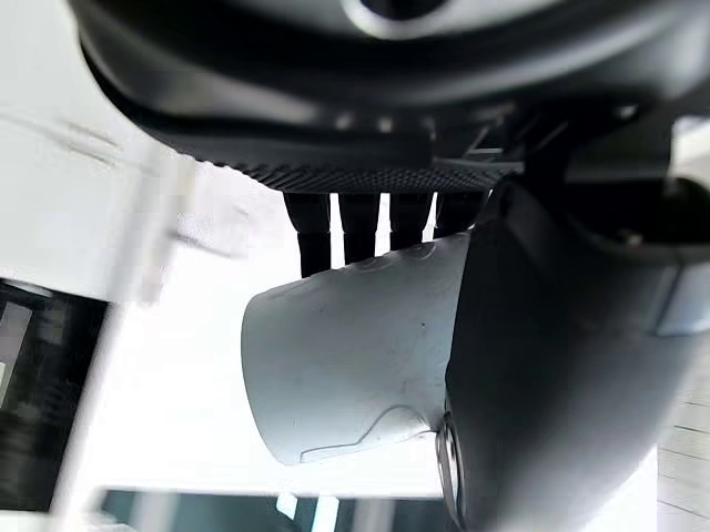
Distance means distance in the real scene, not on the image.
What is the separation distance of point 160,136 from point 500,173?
0.061 m

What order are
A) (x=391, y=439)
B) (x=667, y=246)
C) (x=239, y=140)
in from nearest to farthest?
1. (x=667, y=246)
2. (x=239, y=140)
3. (x=391, y=439)

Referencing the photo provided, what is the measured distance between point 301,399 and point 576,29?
0.280 ft

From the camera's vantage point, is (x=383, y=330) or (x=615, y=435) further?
(x=383, y=330)

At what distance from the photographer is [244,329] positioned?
9.2 cm

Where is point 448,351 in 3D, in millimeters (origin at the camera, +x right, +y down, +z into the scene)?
(18, 16, 78)

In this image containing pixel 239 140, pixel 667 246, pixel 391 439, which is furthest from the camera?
pixel 391 439

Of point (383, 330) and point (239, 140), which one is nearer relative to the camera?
point (239, 140)

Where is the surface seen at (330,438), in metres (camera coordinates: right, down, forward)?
(-0.010, 0.039, 0.083)

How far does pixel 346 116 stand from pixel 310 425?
70 mm

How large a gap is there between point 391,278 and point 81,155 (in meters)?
1.304

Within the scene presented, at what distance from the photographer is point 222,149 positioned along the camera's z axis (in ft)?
0.199

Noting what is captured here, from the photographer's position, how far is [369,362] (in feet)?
0.265

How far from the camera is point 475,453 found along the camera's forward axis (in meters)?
0.065

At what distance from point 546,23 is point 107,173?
4.313ft

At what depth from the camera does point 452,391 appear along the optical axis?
0.231 feet

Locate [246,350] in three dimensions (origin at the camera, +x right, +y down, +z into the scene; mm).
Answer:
(-33, 18, 88)

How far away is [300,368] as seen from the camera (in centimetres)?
8.4

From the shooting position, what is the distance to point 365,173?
2.70 inches

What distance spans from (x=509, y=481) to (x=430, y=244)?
57mm

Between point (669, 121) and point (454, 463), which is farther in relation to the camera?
point (454, 463)

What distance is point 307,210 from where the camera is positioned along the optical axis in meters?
0.111

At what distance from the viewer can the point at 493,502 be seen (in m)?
0.064
